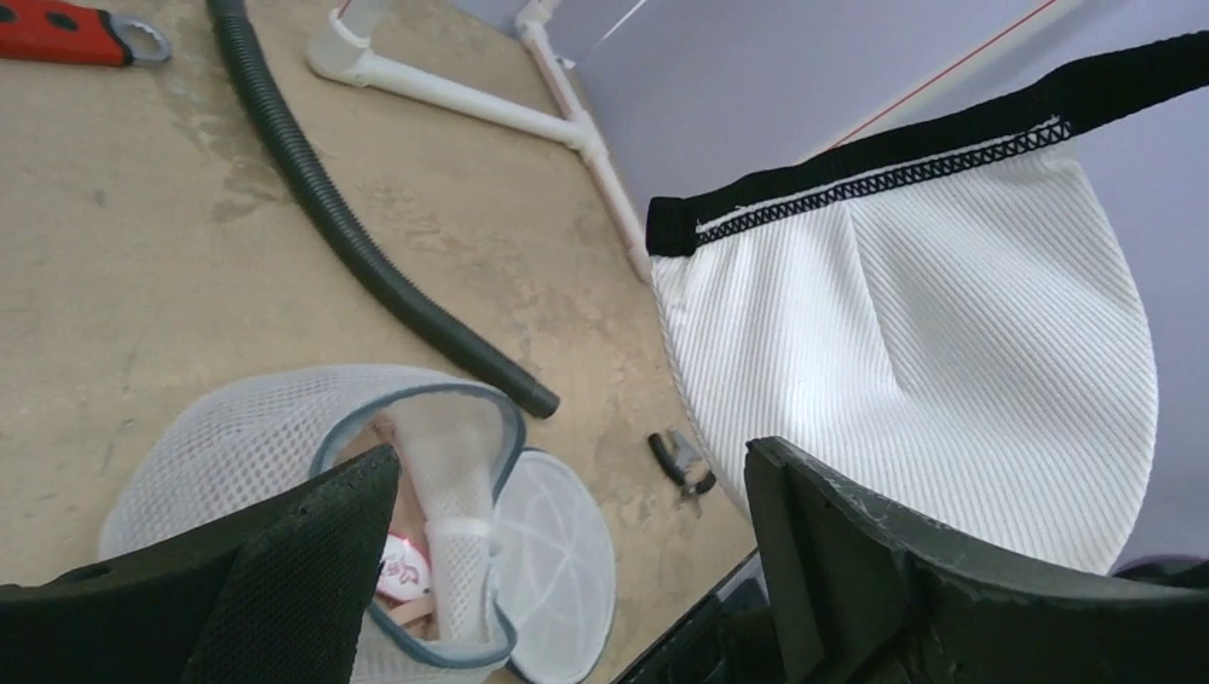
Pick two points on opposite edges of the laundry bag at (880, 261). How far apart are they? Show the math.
Real span ~ 13.1 cm
Endpoints: (648, 228), (1140, 300)
Apparent span = sqrt((1140 - 648)**2 + (300 - 228)**2) = 497 px
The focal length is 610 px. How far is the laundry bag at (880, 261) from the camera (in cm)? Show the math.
Distance from the camera = focal length * real span / apparent span = 610 * 13.1 / 497 = 16.1 cm
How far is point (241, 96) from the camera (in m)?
0.40
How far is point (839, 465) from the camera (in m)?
0.16
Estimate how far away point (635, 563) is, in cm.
51.7
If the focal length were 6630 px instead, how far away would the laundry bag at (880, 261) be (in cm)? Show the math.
Distance from the camera = focal length * real span / apparent span = 6630 * 13.1 / 497 = 174.8 cm
